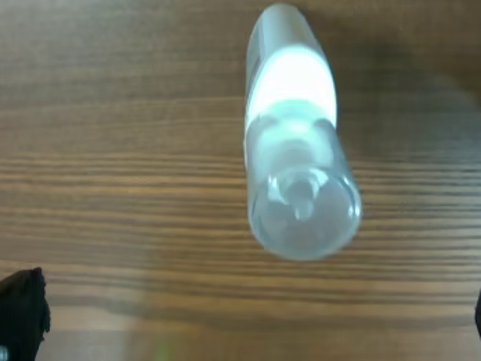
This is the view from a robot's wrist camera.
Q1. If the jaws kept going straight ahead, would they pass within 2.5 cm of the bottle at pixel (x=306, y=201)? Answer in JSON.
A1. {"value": true}

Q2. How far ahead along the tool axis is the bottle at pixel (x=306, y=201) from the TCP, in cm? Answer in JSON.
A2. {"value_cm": 2.5}

